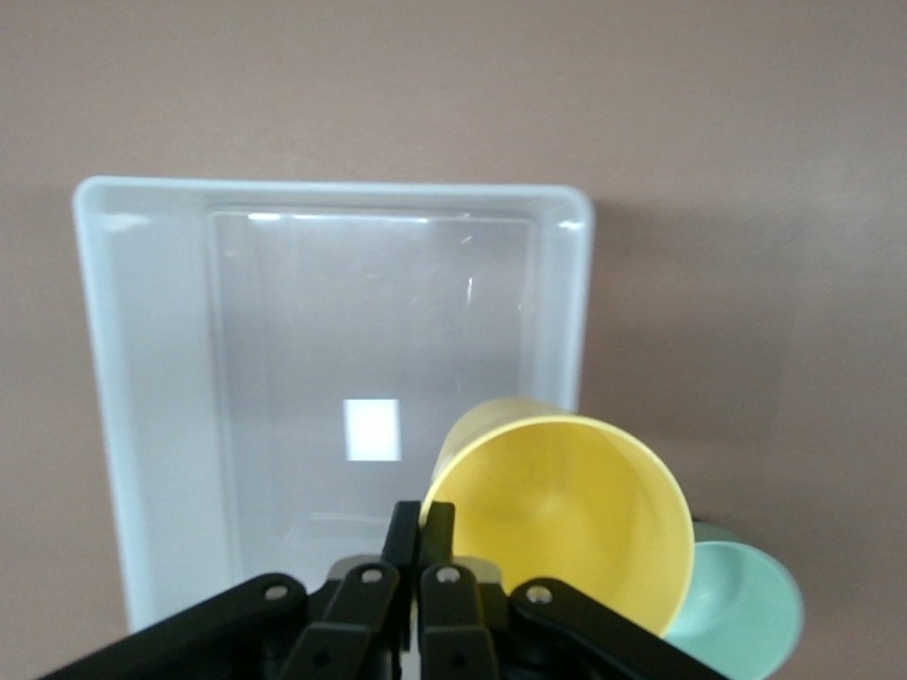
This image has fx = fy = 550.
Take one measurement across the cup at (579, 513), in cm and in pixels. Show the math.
Real size ≈ 7.8 cm
Edge pixels: (436, 468), (694, 549)
Size in pixels = √((694 − 436)² + (549 − 468)²) = 270 px
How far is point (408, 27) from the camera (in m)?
0.324
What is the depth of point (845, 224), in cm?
33.9
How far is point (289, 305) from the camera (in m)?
0.364
